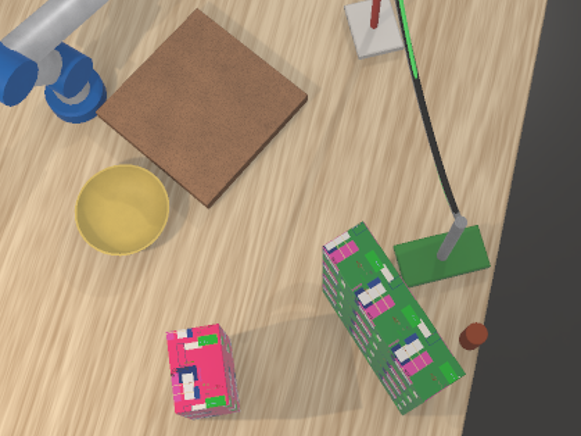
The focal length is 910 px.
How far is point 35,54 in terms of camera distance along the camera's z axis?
115.5cm

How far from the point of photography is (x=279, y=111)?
134.8 centimetres

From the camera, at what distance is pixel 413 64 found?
3.810 feet

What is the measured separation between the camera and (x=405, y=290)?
39.74 inches

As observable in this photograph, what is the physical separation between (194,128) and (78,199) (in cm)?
19.5

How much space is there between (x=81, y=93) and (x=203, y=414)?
1.616 ft

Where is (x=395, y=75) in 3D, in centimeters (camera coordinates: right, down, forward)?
(16.0, -21.6, 138.1)

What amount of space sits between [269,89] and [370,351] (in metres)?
0.43

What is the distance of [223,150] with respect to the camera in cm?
133.5

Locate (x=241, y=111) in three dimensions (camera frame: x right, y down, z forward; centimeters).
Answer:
(-7.2, -15.7, 135.0)

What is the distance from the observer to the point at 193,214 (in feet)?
4.38

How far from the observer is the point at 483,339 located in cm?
120.8

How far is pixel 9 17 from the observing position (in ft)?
4.68

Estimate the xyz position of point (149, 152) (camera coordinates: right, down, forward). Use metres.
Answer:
(-0.206, -0.096, 1.338)

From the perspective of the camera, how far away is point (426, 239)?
1.30m

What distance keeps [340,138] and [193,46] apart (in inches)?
10.35
